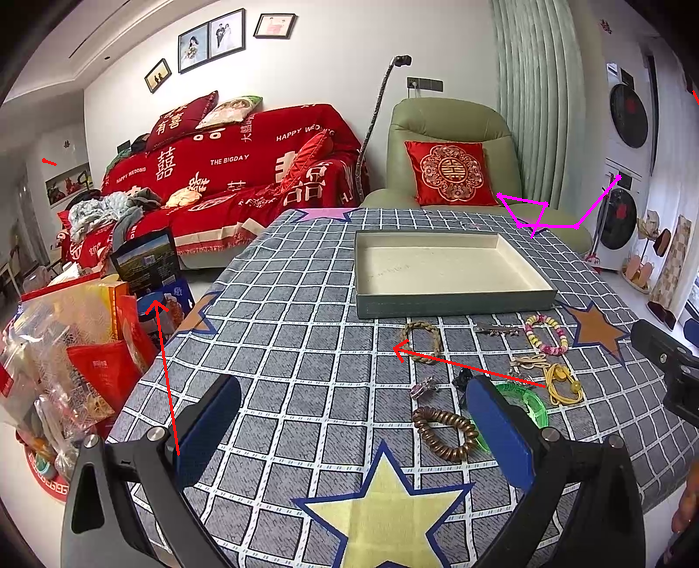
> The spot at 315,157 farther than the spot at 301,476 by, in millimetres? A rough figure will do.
966 mm.
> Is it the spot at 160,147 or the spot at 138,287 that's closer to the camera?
The nearer one is the spot at 138,287.
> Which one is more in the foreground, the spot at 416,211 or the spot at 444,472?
That would be the spot at 444,472.
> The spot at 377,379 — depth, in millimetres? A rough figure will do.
254 mm.
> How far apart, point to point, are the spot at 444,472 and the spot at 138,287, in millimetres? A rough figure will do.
~731 mm
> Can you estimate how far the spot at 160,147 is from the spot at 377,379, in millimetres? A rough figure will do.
roughly 2366 mm
